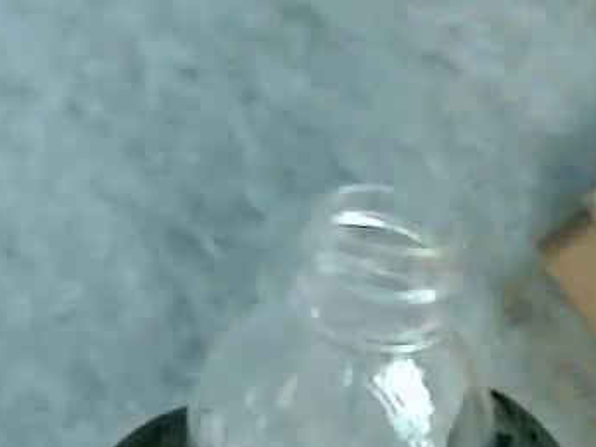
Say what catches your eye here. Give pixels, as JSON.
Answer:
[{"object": "clear open-necked bottle", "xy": [372, 302]}]

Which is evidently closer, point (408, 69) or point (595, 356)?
point (595, 356)

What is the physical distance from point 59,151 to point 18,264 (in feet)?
0.11

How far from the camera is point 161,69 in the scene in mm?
230

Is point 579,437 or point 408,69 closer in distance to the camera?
point 579,437

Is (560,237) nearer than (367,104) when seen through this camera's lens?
Yes

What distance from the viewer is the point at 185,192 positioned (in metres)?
0.22

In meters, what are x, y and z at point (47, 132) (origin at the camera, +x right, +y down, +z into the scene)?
(-0.068, -0.025, 0.221)

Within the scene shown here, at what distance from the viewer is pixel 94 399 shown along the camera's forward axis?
20.0cm

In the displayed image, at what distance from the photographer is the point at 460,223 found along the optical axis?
22.6 cm

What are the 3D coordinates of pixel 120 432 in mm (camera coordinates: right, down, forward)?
(-45, 53, 199)

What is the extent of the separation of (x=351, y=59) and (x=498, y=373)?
103 millimetres

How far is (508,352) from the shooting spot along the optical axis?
21.5 centimetres

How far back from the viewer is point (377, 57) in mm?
239

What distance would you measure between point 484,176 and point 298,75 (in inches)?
2.49

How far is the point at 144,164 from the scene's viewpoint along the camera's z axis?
22.1 centimetres

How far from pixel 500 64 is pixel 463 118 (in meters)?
0.02

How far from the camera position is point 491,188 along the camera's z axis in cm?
23.0
